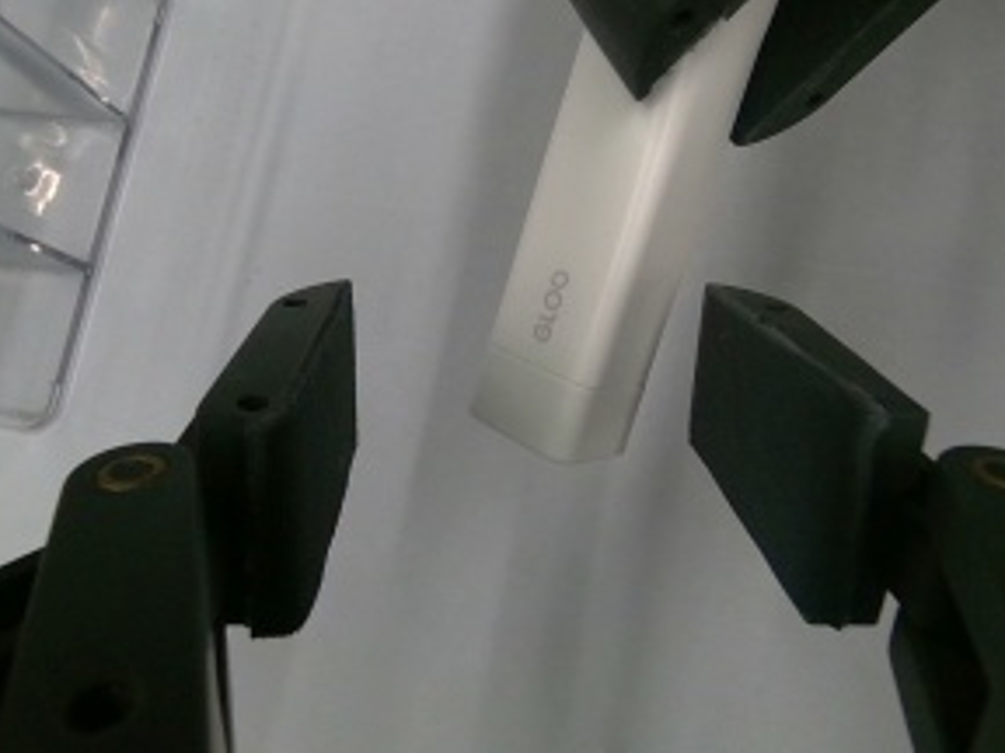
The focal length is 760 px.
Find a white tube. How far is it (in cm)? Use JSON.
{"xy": [633, 158], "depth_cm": 9.8}
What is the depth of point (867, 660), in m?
0.151
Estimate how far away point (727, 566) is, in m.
0.159
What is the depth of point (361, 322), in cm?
18.2
